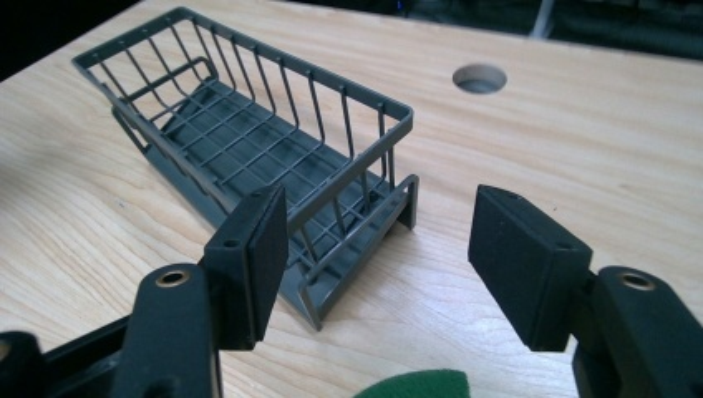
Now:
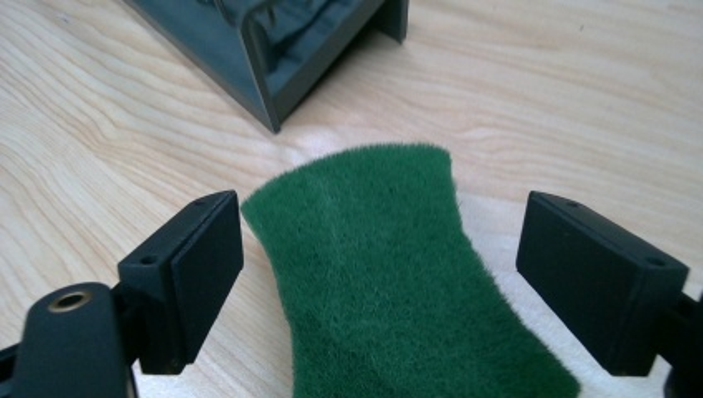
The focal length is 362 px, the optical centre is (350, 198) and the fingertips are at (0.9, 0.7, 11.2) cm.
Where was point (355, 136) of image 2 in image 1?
[383, 330]
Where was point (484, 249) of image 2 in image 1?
out of view
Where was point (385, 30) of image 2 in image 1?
[401, 220]
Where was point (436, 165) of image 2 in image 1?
[458, 391]
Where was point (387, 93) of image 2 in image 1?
[405, 284]
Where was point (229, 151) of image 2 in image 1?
[282, 350]
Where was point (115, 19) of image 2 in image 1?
[163, 203]
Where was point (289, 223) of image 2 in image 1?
out of view
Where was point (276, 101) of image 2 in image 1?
[319, 312]
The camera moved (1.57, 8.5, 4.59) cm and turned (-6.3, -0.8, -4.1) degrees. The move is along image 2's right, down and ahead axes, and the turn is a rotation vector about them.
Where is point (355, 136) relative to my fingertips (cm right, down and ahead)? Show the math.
Same point in image 1: (383, 330)
Lens distortion: small
Without the rotation = (383, 330) rotated by (6.3, 0.8, 4.1) degrees = (379, 289)
Parallax in y = 289 - 136 = 153 px
Pixels from centre = 289 - 198 = 91 px
Depth = (focal length * move down - pixels from centre * move ahead) / parallax = (362 * 8.5 - 91 * 4.59) / 153 = (3077 - 417.69) / 153 = 2659.31 / 153 = 17.4 cm
Right of the camera = (x - centre x) * depth / focal length = (355 - 350) * 17.4 / 362 = 0.2 cm
Down from the camera = (y - centre y) * depth / focal length = (136 - 198) * 17.4 / 362 = -3.0 cm
From the fingertips = (right, down, depth) - fingertips = (0.2, -3.0, 17.4) - (0.9, 0.7, 11.2) = (-0.7, -3.7, 6.2) cm
Between the fingers? no
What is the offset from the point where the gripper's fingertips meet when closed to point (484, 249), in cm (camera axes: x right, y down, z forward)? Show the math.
Same point in image 1: out of view, so can't triangulate
Estimated depth ≈ 13.7 cm
Right of the camera = (x - centre x) * depth / focal length = (484 - 350) * 13.7 / 362 = 5.1 cm
Down from the camera = (y - centre y) * depth / focal length = (249 - 198) * 13.7 / 362 = 1.9 cm
From the fingertips = (right, down, depth) - fingertips = (5.1, 1.9, 13.7) - (0.9, 0.7, 11.2) = (4.2, 1.2, 2.5) cm
Between the fingers? no
